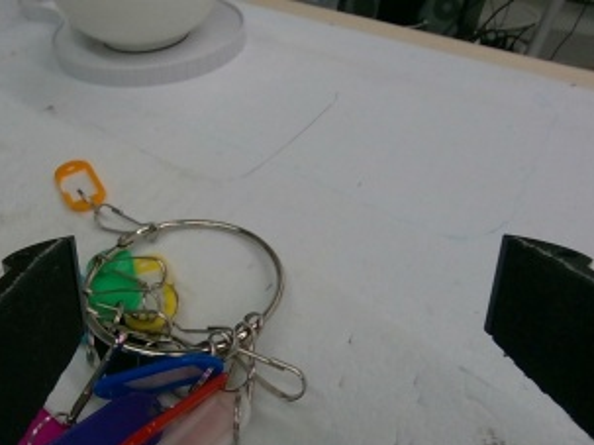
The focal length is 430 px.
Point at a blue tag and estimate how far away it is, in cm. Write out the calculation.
Pixel: (173, 373)
Edges: (97, 394), (220, 360)
Apparent size = sqrt((220 - 97)**2 + (394 - 360)**2) = 128 px
Real size ~ 4.4 cm
Distance from the camera = focal length * real size / apparent size = 430 * 4.4 / 128 = 14.8 cm
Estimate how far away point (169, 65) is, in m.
0.319
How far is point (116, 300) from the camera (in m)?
0.178
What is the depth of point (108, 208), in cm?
23.3
